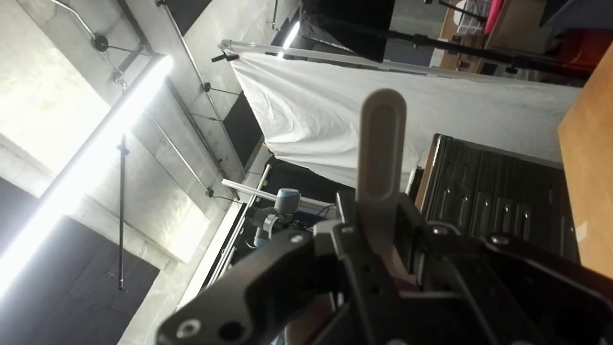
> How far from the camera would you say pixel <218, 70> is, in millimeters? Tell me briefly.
Measured from the camera, pixel <218, 70> is 4958mm away.
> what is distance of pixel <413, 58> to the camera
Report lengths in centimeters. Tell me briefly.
Pixel <413, 58> lies at roughly 263.1cm from the camera.
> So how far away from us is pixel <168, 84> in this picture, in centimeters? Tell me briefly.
The range from the camera to pixel <168, 84> is 417.0cm.
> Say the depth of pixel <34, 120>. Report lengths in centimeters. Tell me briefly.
The distance between the lens and pixel <34, 120> is 277.0cm.
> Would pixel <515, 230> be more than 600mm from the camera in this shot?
yep
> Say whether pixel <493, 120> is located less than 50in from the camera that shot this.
nope
